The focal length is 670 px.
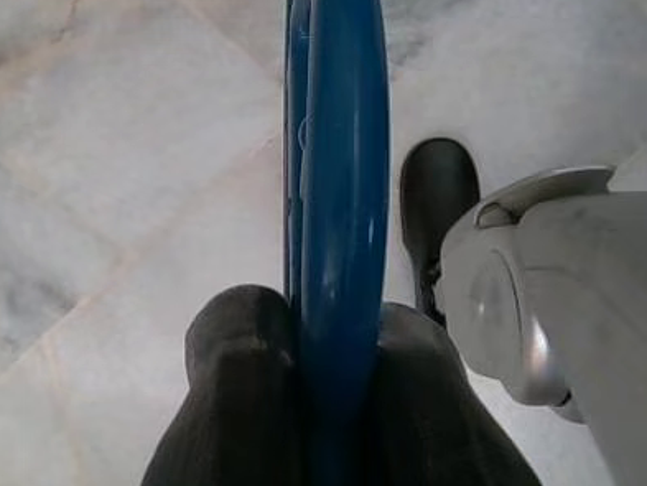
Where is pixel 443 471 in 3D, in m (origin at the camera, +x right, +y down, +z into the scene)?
(0.011, 0.022, 0.064)

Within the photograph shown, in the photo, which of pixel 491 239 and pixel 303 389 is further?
pixel 491 239

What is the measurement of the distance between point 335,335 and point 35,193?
2.119 feet

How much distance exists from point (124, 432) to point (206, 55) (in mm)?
391

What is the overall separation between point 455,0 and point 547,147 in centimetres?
15.6

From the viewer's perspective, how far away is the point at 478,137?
2.066 ft

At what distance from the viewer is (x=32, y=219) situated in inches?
25.58

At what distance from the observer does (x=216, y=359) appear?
0.247 ft

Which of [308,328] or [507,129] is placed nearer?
[308,328]

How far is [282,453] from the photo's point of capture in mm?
64

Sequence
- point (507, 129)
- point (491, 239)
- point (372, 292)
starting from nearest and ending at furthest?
point (372, 292)
point (491, 239)
point (507, 129)

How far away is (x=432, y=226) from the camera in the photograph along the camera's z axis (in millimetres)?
614

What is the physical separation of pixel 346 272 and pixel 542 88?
23.75 inches

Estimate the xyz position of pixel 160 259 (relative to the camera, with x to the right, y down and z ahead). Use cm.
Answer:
(-16.2, 1.7, 65.0)

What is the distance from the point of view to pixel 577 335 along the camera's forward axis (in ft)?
0.710

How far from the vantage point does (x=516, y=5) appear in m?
0.618

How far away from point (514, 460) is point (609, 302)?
14.7 cm

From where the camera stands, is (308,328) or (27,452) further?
(27,452)

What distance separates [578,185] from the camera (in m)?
0.305

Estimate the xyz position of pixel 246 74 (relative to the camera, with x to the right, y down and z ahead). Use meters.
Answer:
(-0.073, -0.157, 0.627)

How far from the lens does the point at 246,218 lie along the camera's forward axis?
64.3cm

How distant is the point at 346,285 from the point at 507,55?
0.599m

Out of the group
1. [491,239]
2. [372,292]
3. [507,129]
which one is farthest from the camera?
[507,129]
